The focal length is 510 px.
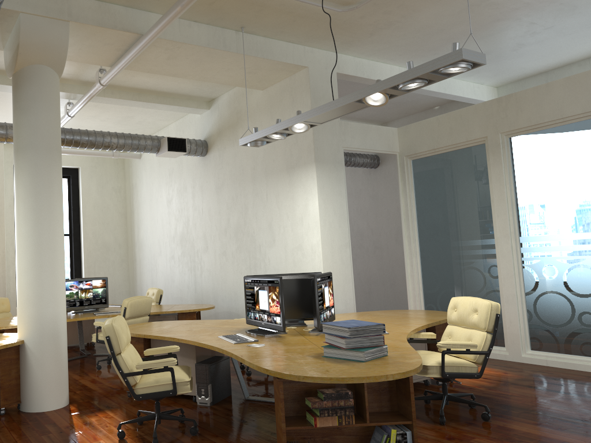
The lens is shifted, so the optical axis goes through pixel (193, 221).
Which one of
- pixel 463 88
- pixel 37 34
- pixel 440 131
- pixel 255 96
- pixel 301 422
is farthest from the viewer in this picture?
pixel 463 88

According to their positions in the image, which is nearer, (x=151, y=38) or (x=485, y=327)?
(x=485, y=327)

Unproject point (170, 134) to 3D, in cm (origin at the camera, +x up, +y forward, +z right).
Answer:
(187, 1095, -49)

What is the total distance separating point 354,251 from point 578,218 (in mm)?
6698

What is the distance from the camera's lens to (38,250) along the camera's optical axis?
17.8 feet

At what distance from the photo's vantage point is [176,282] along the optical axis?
10737mm

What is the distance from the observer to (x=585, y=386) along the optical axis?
17.2 feet

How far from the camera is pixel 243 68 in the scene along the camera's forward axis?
7185mm

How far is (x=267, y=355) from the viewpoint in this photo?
3.83 meters

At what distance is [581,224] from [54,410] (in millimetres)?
6287

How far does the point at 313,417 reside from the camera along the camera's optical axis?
129 inches

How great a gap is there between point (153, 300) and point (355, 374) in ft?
22.5

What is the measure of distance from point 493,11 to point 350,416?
577cm

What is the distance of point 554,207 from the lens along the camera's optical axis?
6187mm

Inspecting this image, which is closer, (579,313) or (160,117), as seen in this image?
(579,313)

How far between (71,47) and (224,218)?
4113 mm

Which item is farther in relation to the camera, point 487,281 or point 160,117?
point 160,117

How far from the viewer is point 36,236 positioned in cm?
544

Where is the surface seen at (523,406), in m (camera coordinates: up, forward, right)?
(-1.69, 4.68, 3.02)

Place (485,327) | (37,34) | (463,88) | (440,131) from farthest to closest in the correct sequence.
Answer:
(463,88) > (440,131) > (37,34) > (485,327)

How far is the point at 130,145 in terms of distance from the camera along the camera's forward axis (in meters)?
8.84

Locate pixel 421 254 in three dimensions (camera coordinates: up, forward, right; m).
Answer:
(-0.50, 7.79, 3.47)

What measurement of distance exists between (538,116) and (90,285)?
6710mm
